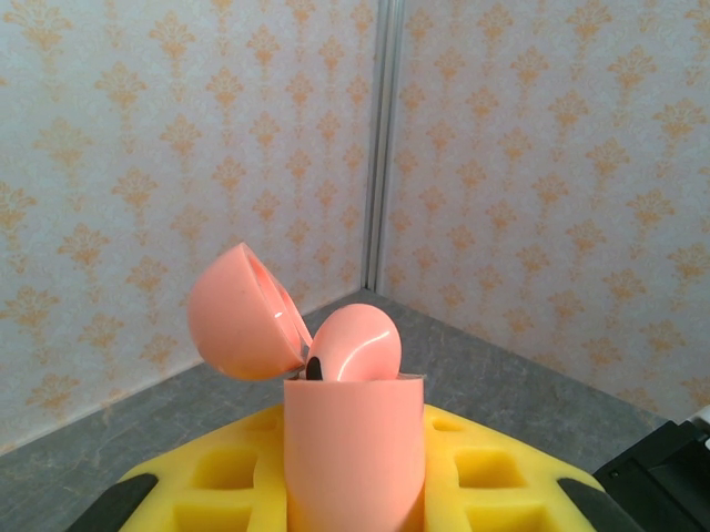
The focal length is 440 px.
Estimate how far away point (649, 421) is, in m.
0.62
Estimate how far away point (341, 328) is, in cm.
7.9
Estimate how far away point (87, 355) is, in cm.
58.1
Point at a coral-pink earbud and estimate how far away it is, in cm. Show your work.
Location: (356, 346)
Opposite edges: (313, 342), (399, 342)
Apparent size = 399 − 313 = 86 px
Real size ≈ 1.6 cm
Depth = focal length × real size / apparent size = 440 × 1.6 / 86 = 8.2 cm
